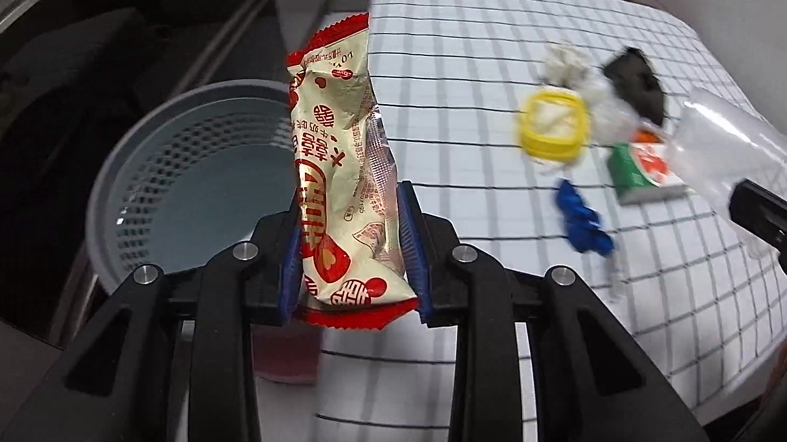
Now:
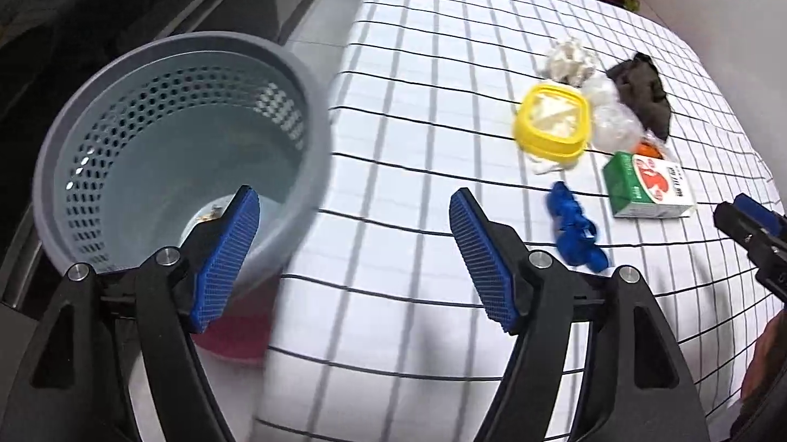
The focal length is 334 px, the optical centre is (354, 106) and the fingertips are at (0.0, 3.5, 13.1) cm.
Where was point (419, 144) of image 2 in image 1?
[434, 162]
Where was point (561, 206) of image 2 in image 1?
[566, 202]
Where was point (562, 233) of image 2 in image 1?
[569, 225]
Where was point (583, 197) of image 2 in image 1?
[587, 190]
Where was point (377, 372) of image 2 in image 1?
[420, 361]
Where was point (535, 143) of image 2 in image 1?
[538, 147]
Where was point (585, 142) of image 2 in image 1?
[584, 139]
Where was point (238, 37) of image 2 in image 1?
[255, 83]
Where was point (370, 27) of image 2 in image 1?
[378, 58]
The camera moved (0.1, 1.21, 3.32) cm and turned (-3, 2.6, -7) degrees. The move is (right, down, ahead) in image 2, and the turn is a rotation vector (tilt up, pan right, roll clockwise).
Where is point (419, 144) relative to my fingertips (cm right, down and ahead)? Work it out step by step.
In image 1: (434, 162)
Lens distortion: small
With the camera's turn undone = (434, 162) rotated by (3, -2.6, 7) degrees = (411, 152)
Shift in x = 411 - 419 = -8 px, too small to triangulate
Estimated depth ≈ 25.0 cm
Right of the camera = (x - centre x) * depth / focal length = (419 - 354) * 25.0 / 334 = 4.9 cm
Down from the camera = (y - centre y) * depth / focal length = (144 - 106) * 25.0 / 334 = 2.8 cm
From the fingertips = (right, down, depth) - fingertips = (4.9, 2.8, 25.0) - (0.0, 3.5, 13.1) = (4.9, -0.7, 11.9) cm
Would closing now pinch that exact spot? no
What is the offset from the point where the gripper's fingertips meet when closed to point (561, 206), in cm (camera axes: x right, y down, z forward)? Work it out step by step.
In image 1: (566, 202)
Lens distortion: noticeable, but triangulation still works here
With the camera's turn undone = (566, 202) rotated by (3, -2.6, 7) degrees = (531, 204)
Shift in x = 531 - 561 = -30 px
Pixels from centre = 531 - 354 = 177 px
Depth = (focal length * move right - pixels from centre * move ahead) / shift = (334 * 0.1 - 177 * 3.32) / (-30) = (33.4 - 587.64) / (-30) = -554.24 / (-30) = 18.5 cm
Right of the camera ≈ 13.9 cm
Down from the camera ≈ 6.8 cm
From the fingertips = (right, down, depth) - fingertips = (13.9, 6.8, 18.5) - (0.0, 3.5, 13.1) = (13.9, 3.3, 5.4) cm
Would closing now pinch that exact spot? no
